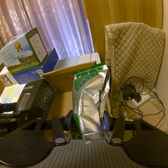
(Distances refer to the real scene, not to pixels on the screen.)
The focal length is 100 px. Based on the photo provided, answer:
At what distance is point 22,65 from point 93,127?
1.774 ft

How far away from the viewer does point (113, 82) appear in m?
0.67

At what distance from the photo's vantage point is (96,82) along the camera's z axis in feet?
0.47

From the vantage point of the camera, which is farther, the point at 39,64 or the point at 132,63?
the point at 132,63

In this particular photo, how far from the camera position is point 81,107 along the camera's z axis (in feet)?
0.40

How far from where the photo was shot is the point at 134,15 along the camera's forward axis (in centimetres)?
40.2

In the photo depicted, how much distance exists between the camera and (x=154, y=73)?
588mm

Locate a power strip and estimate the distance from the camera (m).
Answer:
(142,99), 0.623 m

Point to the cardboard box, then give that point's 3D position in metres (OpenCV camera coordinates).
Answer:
[62, 80], at (-0.085, -0.016, 0.379)

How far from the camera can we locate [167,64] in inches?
18.60

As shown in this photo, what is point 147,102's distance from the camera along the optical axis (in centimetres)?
61.5

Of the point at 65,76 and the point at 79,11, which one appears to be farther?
the point at 79,11

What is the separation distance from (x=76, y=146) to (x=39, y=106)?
5.01 inches

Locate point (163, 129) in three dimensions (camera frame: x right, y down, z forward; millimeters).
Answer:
(546, 306, 440)

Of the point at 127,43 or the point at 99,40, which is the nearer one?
the point at 127,43

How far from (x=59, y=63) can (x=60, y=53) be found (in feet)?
3.35

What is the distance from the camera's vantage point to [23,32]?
1204mm

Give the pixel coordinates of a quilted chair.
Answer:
(134,54)

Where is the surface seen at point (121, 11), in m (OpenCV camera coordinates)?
(0.205, -0.416, 0.401)

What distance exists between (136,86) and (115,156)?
0.75 m
